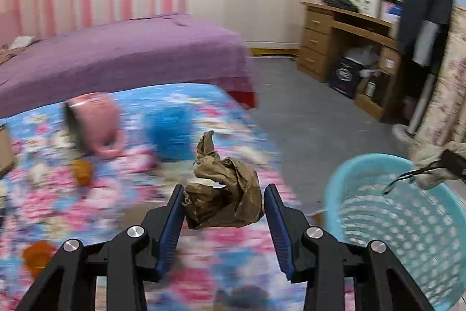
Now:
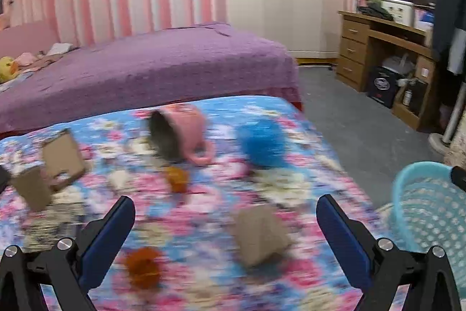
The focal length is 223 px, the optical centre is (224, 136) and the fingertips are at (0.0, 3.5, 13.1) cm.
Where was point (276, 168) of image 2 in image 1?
[182, 160]
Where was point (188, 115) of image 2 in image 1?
[97, 105]
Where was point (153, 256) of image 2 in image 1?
[49, 250]
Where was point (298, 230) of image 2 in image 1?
[194, 233]
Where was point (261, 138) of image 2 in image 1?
[161, 127]
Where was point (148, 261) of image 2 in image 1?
[42, 255]
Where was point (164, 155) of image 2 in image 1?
[79, 148]
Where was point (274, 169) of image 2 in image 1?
[180, 162]
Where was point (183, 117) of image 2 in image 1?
[90, 108]
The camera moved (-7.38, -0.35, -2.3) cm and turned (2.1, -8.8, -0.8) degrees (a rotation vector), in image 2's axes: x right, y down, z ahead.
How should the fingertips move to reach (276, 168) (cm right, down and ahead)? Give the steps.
Match in image 1: (182, 160)
Lens distortion: small
Without the rotation = (182, 160) rotated by (-2.1, 8.8, 0.8) degrees = (216, 167)
Parallax in x = 216 - 276 = -60 px
Pixels from centre = 216 - 224 = -8 px
Depth = (focal length * move right - pixels from centre * move ahead) / parallax = (223 * (-7.38) - (-8) * (-2.3)) / (-60) = (-1645.74 - 18.4) / (-60) = -1664.14 / (-60) = 27.7 cm
Right of the camera: about 6.7 cm
Down from the camera: about 4.1 cm
Offset = (right, down, depth) - fingertips = (6.7, 4.1, 27.7) - (0.0, 3.5, 13.1) = (6.7, 0.6, 14.6) cm
Between the fingers? no
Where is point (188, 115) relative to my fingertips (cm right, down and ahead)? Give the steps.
Match in image 1: (97, 105)
Lens distortion: too large to triangulate
Depth by eye: about 29.3 cm
Right of the camera = (x - centre x) * depth / focal length = (188 - 224) * 29.3 / 223 = -4.7 cm
Down from the camera = (y - centre y) * depth / focal length = (115 - 136) * 29.3 / 223 = -2.8 cm
Offset = (right, down, depth) - fingertips = (-4.7, -2.8, 29.3) - (0.0, 3.5, 13.1) = (-4.7, -6.3, 16.2) cm
Between the fingers? no
